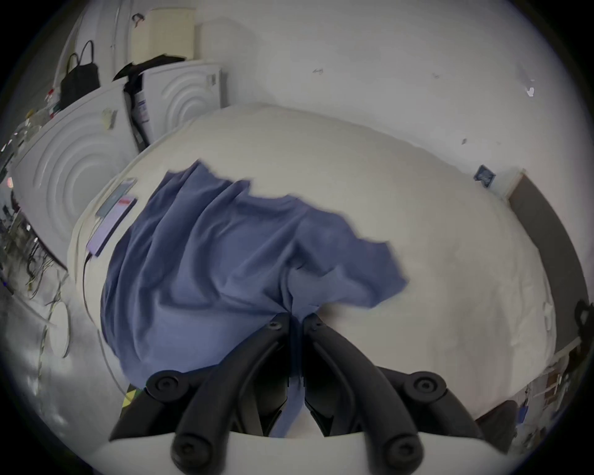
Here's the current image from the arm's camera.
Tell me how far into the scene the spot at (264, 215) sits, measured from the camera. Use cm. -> 26.6 cm
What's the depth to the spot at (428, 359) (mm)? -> 167 mm
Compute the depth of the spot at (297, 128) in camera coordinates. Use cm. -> 59.6 cm
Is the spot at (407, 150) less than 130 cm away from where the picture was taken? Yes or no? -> yes
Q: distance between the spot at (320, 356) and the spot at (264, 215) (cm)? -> 22.6 cm
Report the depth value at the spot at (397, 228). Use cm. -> 31.5 cm
